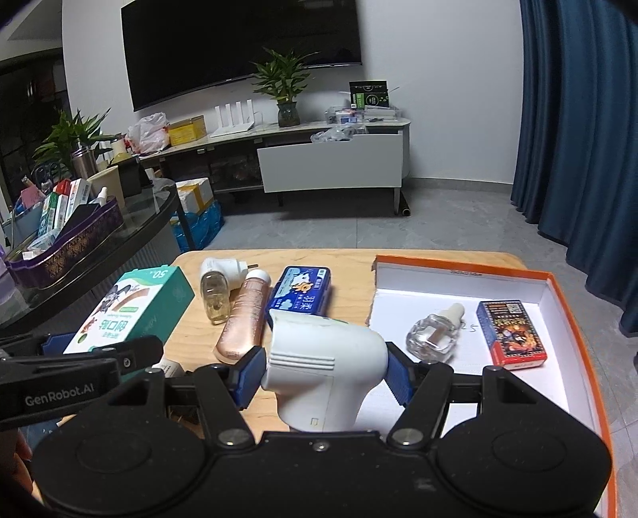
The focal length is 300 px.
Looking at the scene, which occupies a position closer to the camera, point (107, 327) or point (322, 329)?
point (322, 329)

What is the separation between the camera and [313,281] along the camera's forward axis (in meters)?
0.33

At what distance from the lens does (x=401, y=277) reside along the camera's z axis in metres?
0.33

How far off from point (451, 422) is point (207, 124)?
172.7 centimetres

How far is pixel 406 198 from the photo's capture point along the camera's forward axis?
1455 millimetres

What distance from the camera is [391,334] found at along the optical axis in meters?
0.29

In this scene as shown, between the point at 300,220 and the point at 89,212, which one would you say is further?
the point at 300,220

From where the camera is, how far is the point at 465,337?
270mm

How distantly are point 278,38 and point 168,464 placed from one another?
1.60 metres

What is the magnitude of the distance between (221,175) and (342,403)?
143.0cm

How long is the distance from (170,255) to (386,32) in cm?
138.7

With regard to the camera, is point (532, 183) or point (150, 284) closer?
point (150, 284)

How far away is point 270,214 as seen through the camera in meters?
1.42

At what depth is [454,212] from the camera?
1.31 meters

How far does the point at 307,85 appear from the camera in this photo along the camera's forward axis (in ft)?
4.20

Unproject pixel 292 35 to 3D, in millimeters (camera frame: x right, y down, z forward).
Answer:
(-143, -1180, 1066)

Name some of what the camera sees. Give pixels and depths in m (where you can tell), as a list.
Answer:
- rose-gold tube [243, 319]: 0.305 m
- plug-in liquid bottle [215, 291]: 0.319 m
- clear glass bottle [433, 335]
- card pack [510, 333]: 0.244 m
- blue tin [301, 293]: 0.312 m
- orange-rimmed white box lid [554, 289]: 0.256 m

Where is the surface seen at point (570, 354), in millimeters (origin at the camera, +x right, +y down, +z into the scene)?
(238, 71, 203)
